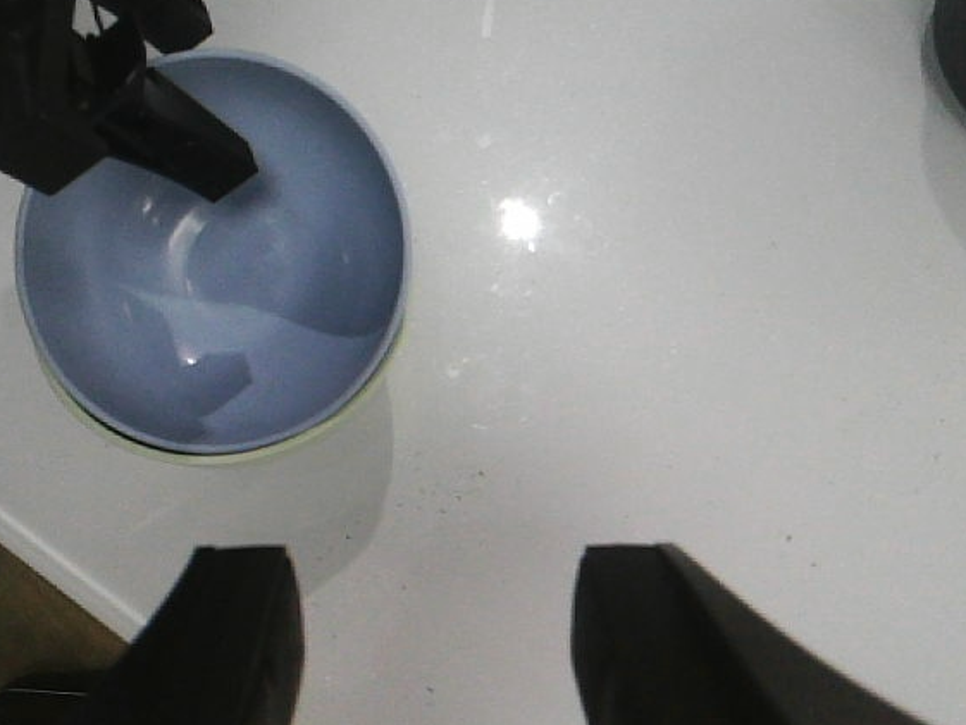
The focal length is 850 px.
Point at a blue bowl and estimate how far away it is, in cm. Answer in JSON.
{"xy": [205, 328], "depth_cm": 34.3}
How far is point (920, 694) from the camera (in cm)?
30.7
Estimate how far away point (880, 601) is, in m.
0.319
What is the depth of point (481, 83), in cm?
40.7
